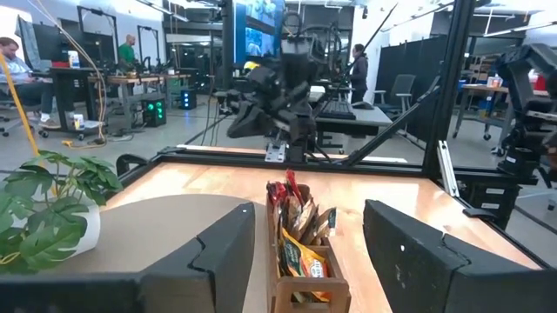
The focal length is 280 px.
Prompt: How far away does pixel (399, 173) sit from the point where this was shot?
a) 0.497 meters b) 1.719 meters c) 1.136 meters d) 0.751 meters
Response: d)

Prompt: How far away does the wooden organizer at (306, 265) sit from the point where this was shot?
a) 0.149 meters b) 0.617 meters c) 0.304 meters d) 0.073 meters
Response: c)

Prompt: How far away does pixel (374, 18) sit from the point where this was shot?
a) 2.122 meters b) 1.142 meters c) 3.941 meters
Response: c)

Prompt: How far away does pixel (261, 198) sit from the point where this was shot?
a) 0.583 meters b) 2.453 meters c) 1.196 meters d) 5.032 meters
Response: a)

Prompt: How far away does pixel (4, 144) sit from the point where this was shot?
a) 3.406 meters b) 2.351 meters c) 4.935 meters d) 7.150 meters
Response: a)

